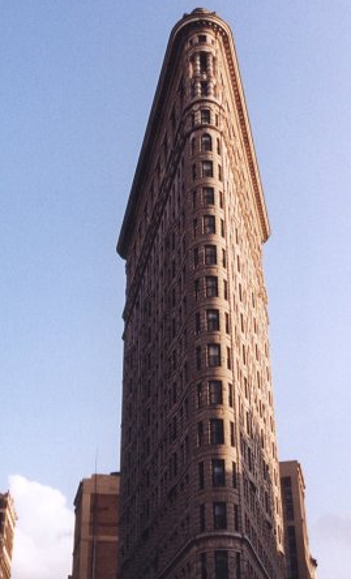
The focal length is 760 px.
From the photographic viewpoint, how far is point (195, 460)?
232 ft

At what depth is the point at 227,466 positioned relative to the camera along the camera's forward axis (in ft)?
226

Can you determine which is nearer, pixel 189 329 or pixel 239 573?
pixel 239 573

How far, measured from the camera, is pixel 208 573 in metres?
64.1

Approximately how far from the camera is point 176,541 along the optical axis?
244ft

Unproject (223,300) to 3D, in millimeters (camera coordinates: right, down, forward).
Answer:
(4998, 1172, 78839)

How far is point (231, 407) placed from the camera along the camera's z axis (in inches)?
2873

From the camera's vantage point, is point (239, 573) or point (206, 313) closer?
point (239, 573)

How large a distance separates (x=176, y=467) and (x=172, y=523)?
5.59 meters

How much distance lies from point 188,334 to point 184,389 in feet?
18.5

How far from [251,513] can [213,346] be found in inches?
660

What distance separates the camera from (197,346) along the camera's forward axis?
76073 mm

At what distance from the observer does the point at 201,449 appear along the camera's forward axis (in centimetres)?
7060

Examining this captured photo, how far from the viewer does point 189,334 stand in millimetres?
78283

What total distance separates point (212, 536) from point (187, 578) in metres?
5.16

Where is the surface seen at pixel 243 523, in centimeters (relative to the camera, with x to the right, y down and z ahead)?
(607, 2096, 6799)

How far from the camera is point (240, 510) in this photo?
2675 inches

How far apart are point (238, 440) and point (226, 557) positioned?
36.5ft

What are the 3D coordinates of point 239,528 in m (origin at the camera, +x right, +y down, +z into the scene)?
(5.63, 21.11, 67.00)

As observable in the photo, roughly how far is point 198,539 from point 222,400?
42.5 ft
